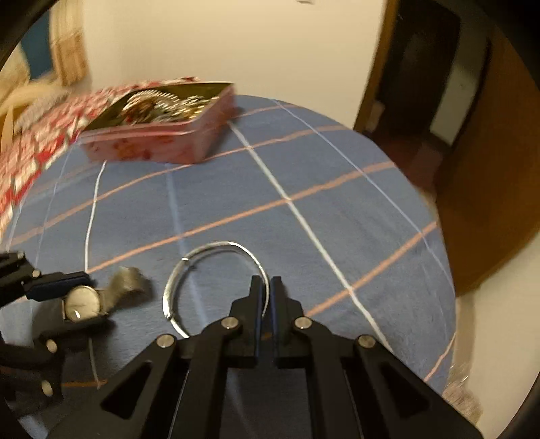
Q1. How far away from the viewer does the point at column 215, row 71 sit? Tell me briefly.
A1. Close to 116.2 centimeters.

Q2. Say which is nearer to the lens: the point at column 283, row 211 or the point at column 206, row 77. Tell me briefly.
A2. Going with the point at column 283, row 211.

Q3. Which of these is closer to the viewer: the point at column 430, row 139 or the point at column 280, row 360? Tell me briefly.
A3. The closer one is the point at column 280, row 360.

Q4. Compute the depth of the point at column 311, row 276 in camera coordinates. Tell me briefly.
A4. I'd say 13.2 centimeters.

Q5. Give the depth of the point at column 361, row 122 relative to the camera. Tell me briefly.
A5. Close to 108.2 centimeters.

